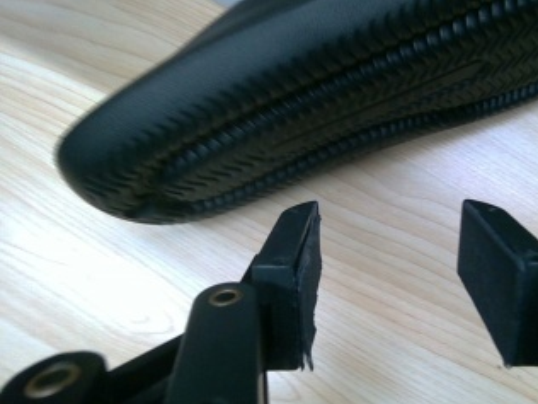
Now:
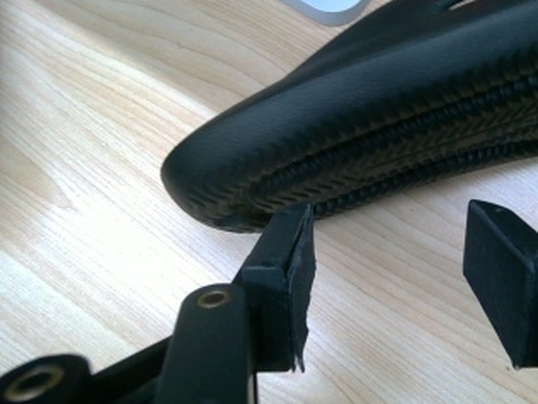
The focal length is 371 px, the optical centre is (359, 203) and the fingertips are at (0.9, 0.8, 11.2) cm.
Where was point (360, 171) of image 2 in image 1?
[265, 150]
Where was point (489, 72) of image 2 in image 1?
[378, 31]
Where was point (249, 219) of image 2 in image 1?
[164, 208]
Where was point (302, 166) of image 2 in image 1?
[199, 147]
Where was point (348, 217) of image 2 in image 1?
[274, 201]
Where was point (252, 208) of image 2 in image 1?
[164, 197]
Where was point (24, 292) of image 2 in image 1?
out of view
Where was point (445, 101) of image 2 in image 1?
[342, 64]
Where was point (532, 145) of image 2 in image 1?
[444, 115]
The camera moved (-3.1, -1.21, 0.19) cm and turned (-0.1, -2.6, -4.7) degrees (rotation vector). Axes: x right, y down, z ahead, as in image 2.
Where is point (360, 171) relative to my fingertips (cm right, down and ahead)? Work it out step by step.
Match in image 1: (265, 150)
Lens distortion: small
Corrected for the turn = (265, 150) rotated by (0.1, 2.6, 4.7) degrees = (287, 143)
Shift in x = 287 - 360 = -73 px
Pixels from centre = 287 - 359 = -72 px
Depth = (focal length * move right - pixels from centre * move ahead) / shift = (371 * (-3.1) - (-72) * 0.19) / (-73) = (-1150.1 - (-13.68)) / (-73) = -1136.42 / (-73) = 15.6 cm
Right of the camera = (x - centre x) * depth / focal length = (360 - 359) * 15.6 / 371 = 0.0 cm
Down from the camera = (y - centre y) * depth / focal length = (171 - 203) * 15.6 / 371 = -1.3 cm
From the fingertips = (right, down, depth) - fingertips = (0.0, -1.3, 15.6) - (0.9, 0.8, 11.2) = (-0.9, -2.1, 4.4) cm
Between the fingers? no
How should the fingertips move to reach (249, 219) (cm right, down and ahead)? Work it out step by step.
Match in image 1: (164, 208)
Lens distortion: small
Corrected for the turn = (164, 208) rotated by (0.1, 2.6, 4.7) degrees = (185, 192)
Shift in x = 185 - 249 = -64 px
Pixels from centre = 185 - 359 = -174 px
Depth = (focal length * move right - pixels from centre * move ahead) / shift = (371 * (-3.1) - (-174) * 0.19) / (-64) = (-1150.1 - (-33.06)) / (-64) = -1117.04 / (-64) = 17.5 cm
Right of the camera = (x - centre x) * depth / focal length = (249 - 359) * 17.5 / 371 = -5.2 cm
Down from the camera = (y - centre y) * depth / focal length = (219 - 203) * 17.5 / 371 = 0.8 cm
From the fingertips = (right, down, depth) - fingertips = (-5.2, 0.8, 17.5) - (0.9, 0.8, 11.2) = (-6.1, 0.0, 6.3) cm
Between the fingers? no
